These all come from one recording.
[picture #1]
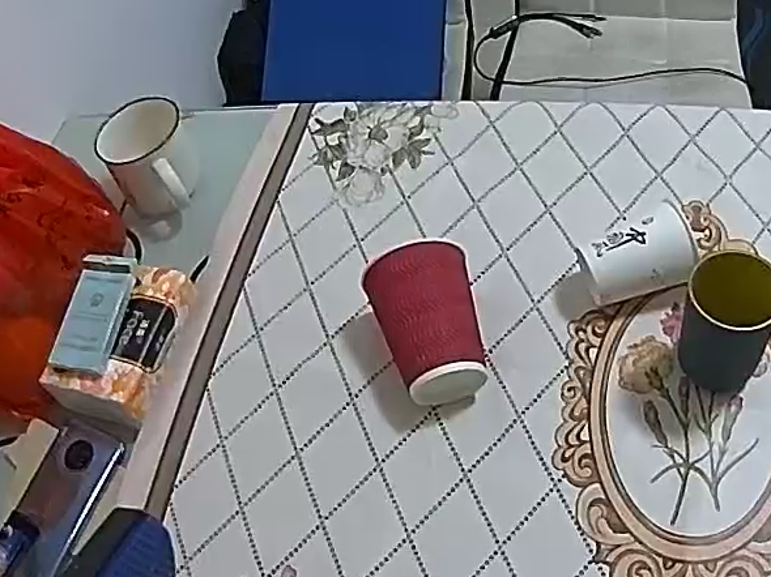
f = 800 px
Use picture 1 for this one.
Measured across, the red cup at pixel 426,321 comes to 0.08 m.
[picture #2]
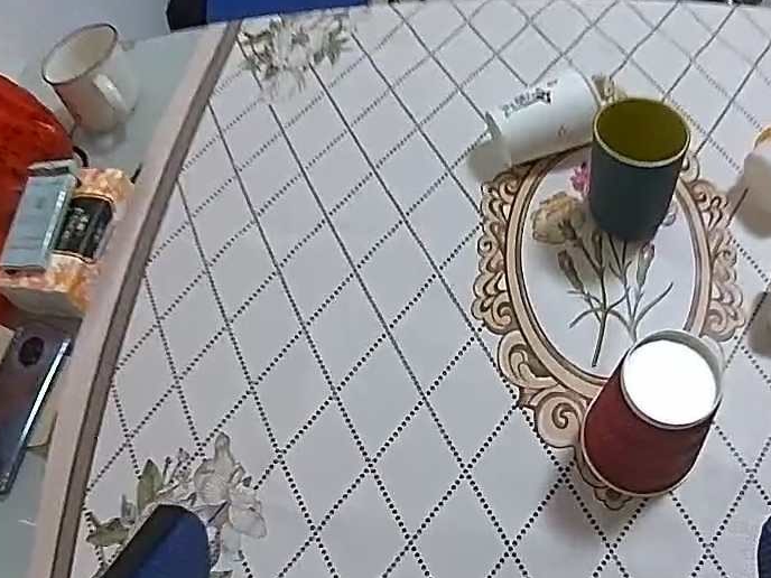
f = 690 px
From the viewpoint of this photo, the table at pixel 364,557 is 0.45 m away.
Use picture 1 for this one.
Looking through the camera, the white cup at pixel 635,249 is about 0.65 m away.
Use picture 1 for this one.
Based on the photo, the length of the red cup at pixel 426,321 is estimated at 0.13 m.
